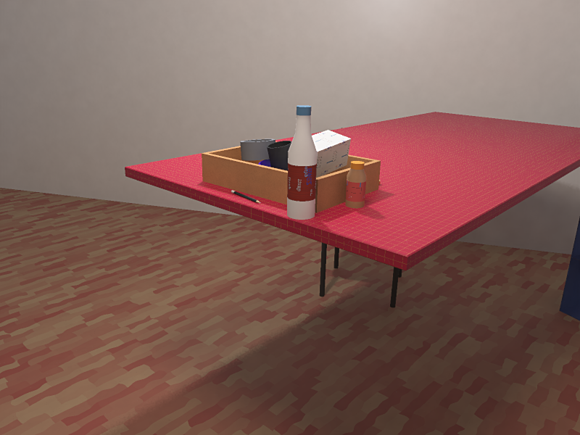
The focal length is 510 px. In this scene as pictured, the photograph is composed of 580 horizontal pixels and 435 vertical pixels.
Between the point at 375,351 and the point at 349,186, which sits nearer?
the point at 349,186

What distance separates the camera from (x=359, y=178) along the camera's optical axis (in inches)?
44.32

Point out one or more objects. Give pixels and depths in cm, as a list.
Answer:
- bottle (301, 168): 103.1 cm

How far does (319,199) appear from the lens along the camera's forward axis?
3.633 feet

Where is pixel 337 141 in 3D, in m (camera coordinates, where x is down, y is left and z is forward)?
(-0.184, -0.114, 1.218)

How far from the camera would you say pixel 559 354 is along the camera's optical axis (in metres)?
2.271

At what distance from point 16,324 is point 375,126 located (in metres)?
1.930

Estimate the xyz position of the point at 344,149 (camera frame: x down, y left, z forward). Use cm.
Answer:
(-16.5, -13.1, 123.6)

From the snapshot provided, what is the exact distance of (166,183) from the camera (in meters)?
1.351

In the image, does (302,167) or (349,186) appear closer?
(302,167)

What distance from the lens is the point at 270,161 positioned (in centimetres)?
129.6

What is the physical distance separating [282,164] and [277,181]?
0.394 feet

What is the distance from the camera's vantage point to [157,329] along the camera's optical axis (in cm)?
240.5

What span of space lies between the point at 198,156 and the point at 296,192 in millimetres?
663

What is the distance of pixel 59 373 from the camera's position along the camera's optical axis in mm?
2074

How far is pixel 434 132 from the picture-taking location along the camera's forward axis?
2.169 m

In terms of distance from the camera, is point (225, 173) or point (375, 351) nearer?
point (225, 173)

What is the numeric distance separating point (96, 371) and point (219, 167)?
49.97 inches
